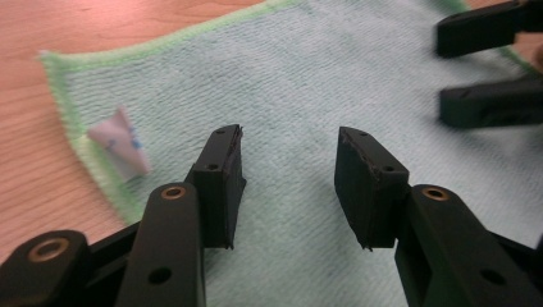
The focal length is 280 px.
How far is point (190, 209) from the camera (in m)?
0.07
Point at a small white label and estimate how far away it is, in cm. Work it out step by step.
Position in the image: (121, 142)
Edge pixels: (104, 121), (138, 174)
Span in pixels = √((138 - 104)² + (174 - 121)²) = 63 px
True span ≈ 2.4 cm
Depth = focal length × true span / span in pixels = 280 × 2.4 / 63 = 10.7 cm
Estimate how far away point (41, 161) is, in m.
0.10
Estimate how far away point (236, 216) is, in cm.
8.6
